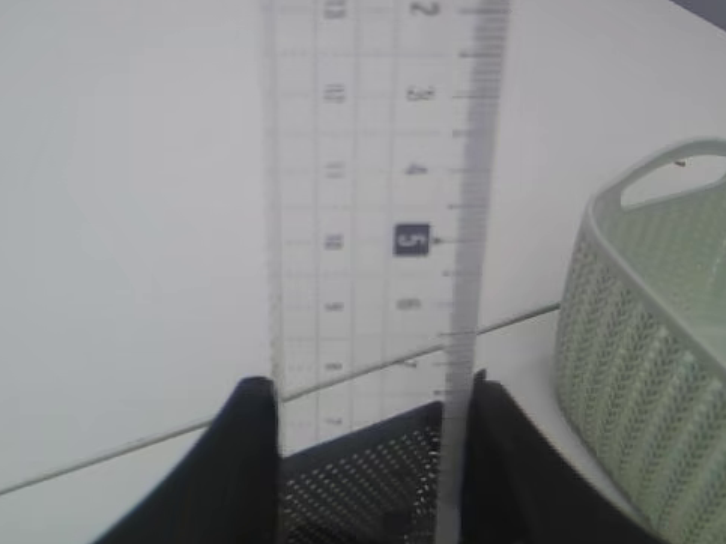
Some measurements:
Is the distance from the camera to pixel x=358, y=160 greater than the distance to pixel x=14, y=347? True or false?
False
Is the distance from the camera to pixel x=196, y=218 greater than the distance to pixel x=436, y=184? True or false?
True
Is the distance from the camera to pixel x=302, y=373 greater than the distance to pixel x=717, y=20? True or false?
False
Checking: how far is pixel x=582, y=439 from my camera right now in centimeters? A rough figure will do.
Approx. 30 centimetres
